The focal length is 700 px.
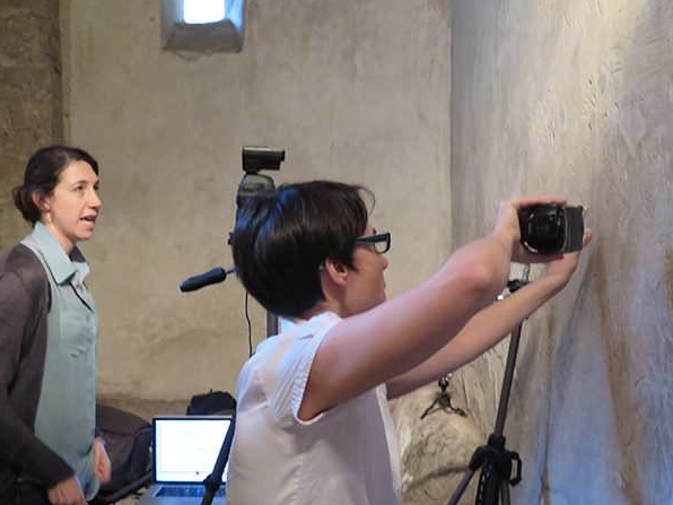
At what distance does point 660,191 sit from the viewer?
43.4 inches

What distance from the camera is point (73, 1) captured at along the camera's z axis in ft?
11.3

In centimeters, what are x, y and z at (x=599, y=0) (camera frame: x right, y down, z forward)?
(48, -47, 134)

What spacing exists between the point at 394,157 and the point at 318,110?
0.44 meters

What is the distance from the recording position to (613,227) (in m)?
1.27

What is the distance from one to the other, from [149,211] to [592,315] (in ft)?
8.42

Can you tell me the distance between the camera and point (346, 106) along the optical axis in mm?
3468

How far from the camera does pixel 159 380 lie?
3.49 meters

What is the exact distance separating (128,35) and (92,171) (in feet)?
6.26

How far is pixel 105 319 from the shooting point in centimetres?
348

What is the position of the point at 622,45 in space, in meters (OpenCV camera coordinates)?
(0.48, -0.35, 1.23)

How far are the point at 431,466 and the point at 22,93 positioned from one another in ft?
7.97

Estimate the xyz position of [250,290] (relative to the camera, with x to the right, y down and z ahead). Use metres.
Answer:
(-0.12, 0.05, 1.00)

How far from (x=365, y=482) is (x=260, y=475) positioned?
0.15 m

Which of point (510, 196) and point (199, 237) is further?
point (199, 237)

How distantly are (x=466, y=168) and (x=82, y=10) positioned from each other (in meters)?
2.07

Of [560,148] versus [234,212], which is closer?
[560,148]

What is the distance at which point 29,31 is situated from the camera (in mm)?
3202

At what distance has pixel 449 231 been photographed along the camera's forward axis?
11.4 feet

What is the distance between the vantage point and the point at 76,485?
4.79ft

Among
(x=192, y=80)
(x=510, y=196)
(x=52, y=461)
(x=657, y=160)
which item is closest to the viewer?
(x=657, y=160)

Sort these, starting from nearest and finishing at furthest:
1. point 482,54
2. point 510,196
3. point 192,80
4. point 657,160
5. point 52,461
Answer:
point 657,160 → point 52,461 → point 510,196 → point 482,54 → point 192,80

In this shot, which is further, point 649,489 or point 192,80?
point 192,80
